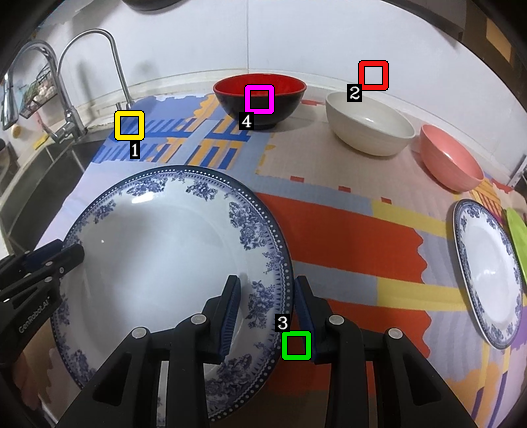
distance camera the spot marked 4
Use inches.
7.2 in
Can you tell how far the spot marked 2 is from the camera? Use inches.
9.2 in
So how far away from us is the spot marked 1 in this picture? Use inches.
11.0 in
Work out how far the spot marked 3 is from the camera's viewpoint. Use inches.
4.5 in
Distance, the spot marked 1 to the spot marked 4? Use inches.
10.6 in
